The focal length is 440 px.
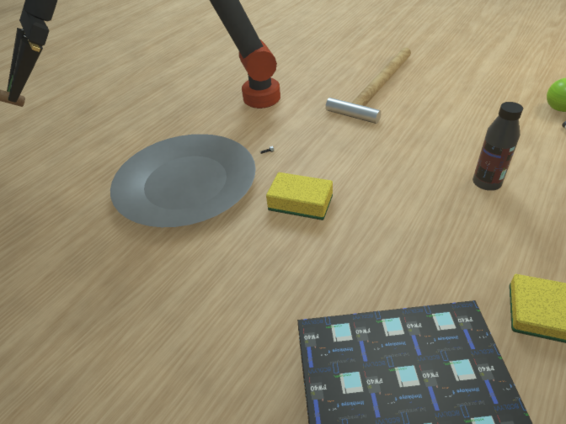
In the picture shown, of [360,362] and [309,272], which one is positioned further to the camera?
[309,272]

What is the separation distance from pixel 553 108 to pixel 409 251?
482 millimetres

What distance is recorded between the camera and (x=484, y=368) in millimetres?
438

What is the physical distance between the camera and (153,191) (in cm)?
75.6

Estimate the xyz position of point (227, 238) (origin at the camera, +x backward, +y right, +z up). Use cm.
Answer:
(-67.0, -8.4, -4.0)

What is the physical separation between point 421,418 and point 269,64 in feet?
2.27

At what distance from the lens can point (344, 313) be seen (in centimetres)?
56.1

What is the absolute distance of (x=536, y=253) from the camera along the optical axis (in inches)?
23.89

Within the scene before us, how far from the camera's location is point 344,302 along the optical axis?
0.57m

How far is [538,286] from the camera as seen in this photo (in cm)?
54.0

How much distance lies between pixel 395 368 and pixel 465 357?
0.07 metres

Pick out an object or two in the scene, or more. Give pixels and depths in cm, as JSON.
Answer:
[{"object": "plate", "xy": [183, 180], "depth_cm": 77.1}, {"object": "bottle", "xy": [499, 147], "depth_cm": 64.7}]

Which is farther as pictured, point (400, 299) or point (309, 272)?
point (309, 272)

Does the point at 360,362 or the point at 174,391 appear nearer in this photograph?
the point at 360,362

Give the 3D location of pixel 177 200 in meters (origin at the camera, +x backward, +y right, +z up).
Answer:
(-0.734, -0.176, 0.019)

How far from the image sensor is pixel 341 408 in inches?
16.54

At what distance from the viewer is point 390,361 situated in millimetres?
450

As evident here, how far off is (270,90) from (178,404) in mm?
636
